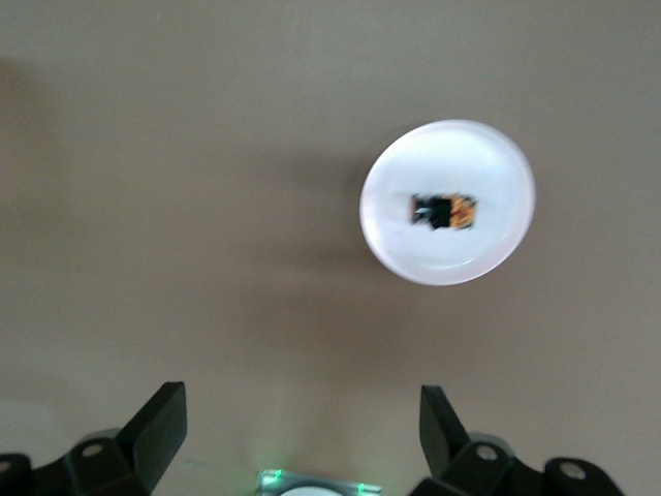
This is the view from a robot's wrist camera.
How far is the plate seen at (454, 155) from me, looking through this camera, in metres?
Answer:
Close to 0.432m.
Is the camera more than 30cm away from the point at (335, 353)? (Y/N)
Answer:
Y
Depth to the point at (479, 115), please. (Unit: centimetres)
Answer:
Roughly 42.0cm from the viewpoint.
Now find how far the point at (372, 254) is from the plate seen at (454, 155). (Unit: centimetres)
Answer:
approx 14.7cm
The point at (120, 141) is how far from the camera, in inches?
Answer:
I'd say 18.2in.
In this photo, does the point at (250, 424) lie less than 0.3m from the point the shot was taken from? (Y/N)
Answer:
N
